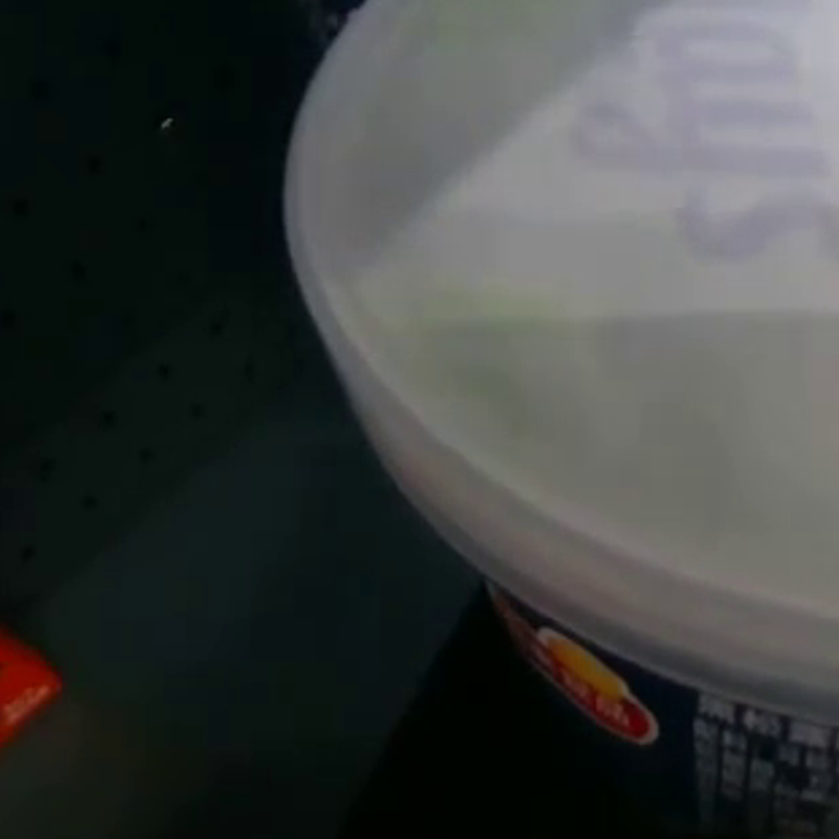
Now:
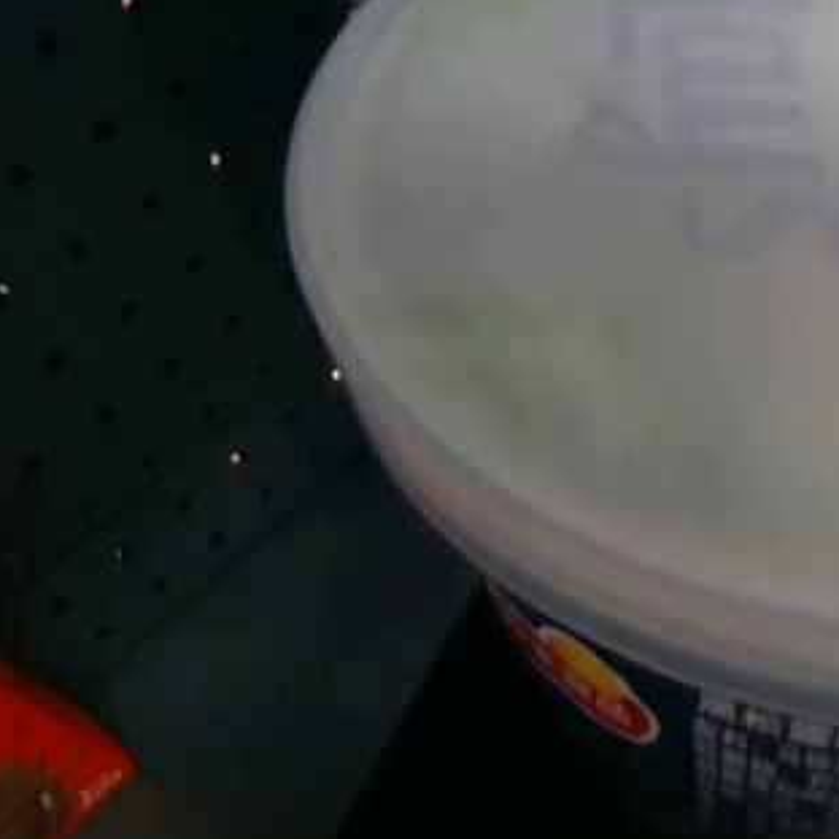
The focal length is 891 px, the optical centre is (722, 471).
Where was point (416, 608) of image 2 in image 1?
[354, 526]
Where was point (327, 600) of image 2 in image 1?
[263, 519]
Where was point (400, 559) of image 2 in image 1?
[339, 479]
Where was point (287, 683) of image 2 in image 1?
[221, 602]
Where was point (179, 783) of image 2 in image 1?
[110, 700]
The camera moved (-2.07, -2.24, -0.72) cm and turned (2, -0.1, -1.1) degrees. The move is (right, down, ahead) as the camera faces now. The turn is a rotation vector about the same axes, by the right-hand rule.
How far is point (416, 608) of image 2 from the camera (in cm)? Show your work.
In image 1: (354, 526)
Lens distortion: small
Corrected for the turn = (354, 526) rotated by (-2, 0.1, 1.1) degrees = (354, 550)
Shift in x = 354 - 416 = -62 px
Pixels from centre = 354 - 722 = -368 px
Depth = (focal length · move right - pixels from centre · move ahead) / shift = (891 · (-2.07) - (-368) · (-0.72)) / (-62) = (-1844.37 - 264.96) / (-62) = -2109.33 / (-62) = 34.0 cm
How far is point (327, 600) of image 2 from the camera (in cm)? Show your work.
In image 1: (263, 519)
Lens distortion: small
Corrected for the turn = (263, 519) rotated by (-2, 0.1, 1.1) degrees = (263, 541)
Shift in x = 263 - 327 = -64 px
Pixels from centre = 263 - 722 = -459 px
Depth = (focal length · move right - pixels from centre · move ahead) / shift = (891 · (-2.07) - (-459) · (-0.72)) / (-64) = (-1844.37 - 330.48) / (-64) = -2174.85 / (-64) = 34.0 cm
